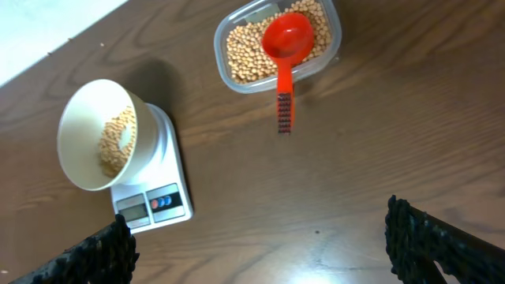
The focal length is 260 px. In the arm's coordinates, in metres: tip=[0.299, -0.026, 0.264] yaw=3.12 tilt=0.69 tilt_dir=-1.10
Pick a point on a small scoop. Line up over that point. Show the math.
Small scoop: pixel (288, 36)
Spot straight below the gripper: (323, 198)
Gap right in the image ≈ -0.032 m
Gap up in the image ≈ 0.210 m
Image right, in the arm's axes = (cos(yaw), sin(yaw)) = (cos(3.12), sin(3.12)) = (-1.000, 0.022)
Image up, in the arm's axes = (-sin(yaw), cos(yaw)) = (-0.022, -1.000)
Move = gap right × image right + gap up × image up = -0.032 × (-1.000, 0.022) + 0.210 × (-0.022, -1.000) = (0.027, -0.211) m
Goal = tip + move = (0.299, -0.026) + (0.027, -0.211) = (0.326, -0.237) m
Distance to move = √(0.027² + (-0.211)²) = 0.213 m
Lined up before moving (within 0.02 m)? 0.213 ≥ 0.02, so no
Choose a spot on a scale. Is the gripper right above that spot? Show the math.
Scale: pixel (151, 202)
Spot straight below the gripper: (323, 198)
Gap right in the image ≈ -0.277 m
Gap up in the image ≈ -0.014 m
Image right, in the arm's axes = (cos(yaw), sin(yaw)) = (cos(3.12), sin(3.12)) = (-1.000, 0.022)
Image up, in the arm's axes = (-sin(yaw), cos(yaw)) = (-0.022, -1.000)
Move = gap right × image right + gap up × image up = -0.277 × (-1.000, 0.022) + (-0.014) × (-0.022, -1.000) = (0.277, 0.008) m
Goal = tip + move = (0.299, -0.026) + (0.277, 0.008) = (0.576, -0.018) m
Distance to move = √(0.277² + 0.008²) = 0.277 m
Lined up (within 0.02 m)? 0.277 ≥ 0.02, so no
